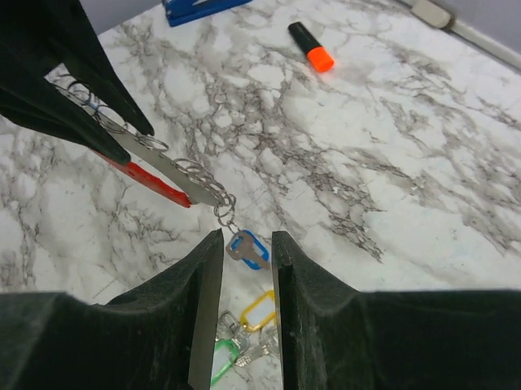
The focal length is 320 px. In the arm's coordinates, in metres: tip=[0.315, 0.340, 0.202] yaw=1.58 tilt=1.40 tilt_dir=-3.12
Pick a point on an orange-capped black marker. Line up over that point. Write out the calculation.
Orange-capped black marker: pixel (319, 57)
Where the gripper would land: (266, 309)
Gap right in the image: about 0.080 m
Gap up in the image: about 0.325 m
Image right, in the arm's axes = (cos(yaw), sin(yaw)) = (cos(1.58), sin(1.58)) = (-0.009, 1.000)
Image up, in the arm's axes = (-sin(yaw), cos(yaw)) = (-1.000, -0.009)
Move = gap right * image right + gap up * image up = 0.080 * (-0.009, 1.000) + 0.325 * (-1.000, -0.009) = (-0.326, 0.077) m
Goal = tip + move = (0.315, 0.340) + (-0.326, 0.077) = (-0.011, 0.417) m
Distance to move = sqrt((-0.326)^2 + 0.077^2) = 0.335 m
Lined up already (within 0.02 m)? 0.335 >= 0.02, so no
